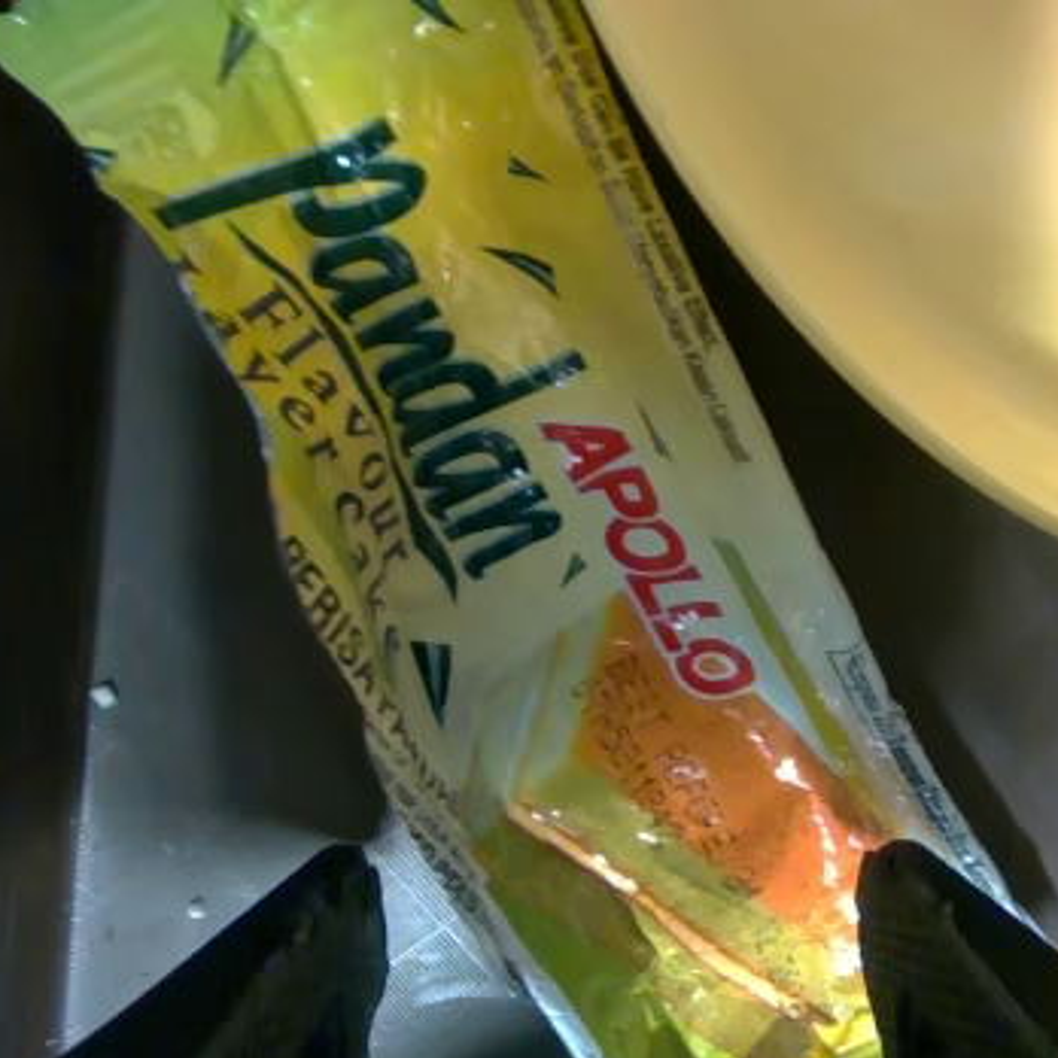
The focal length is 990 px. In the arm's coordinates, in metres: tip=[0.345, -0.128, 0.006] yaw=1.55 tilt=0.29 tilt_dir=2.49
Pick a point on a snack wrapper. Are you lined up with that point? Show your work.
Snack wrapper: at (643, 746)
Going straight down, the gripper lands at: (596, 881)
Gap right in the picture ≈ 0.006 m
Gap up in the picture ≈ 0.012 m
Picture right, in the arm's axes = (cos(yaw), sin(yaw)) = (cos(1.55), sin(1.55)) = (0.021, 1.000)
Picture up, in the arm's axes = (-sin(yaw), cos(yaw)) = (-1.000, 0.021)
Move = gap right × picture right + gap up × picture up = 0.006 × (0.021, 1.000) + 0.012 × (-1.000, 0.021) = (-0.012, 0.006) m
Target = tip + move = (0.345, -0.128) + (-0.012, 0.006) = (0.333, -0.122) m
Length of the move = √((-0.012)² + 0.006²) = 0.013 m
Lined up (within 0.02 m)? 0.013 < 0.02, so yes
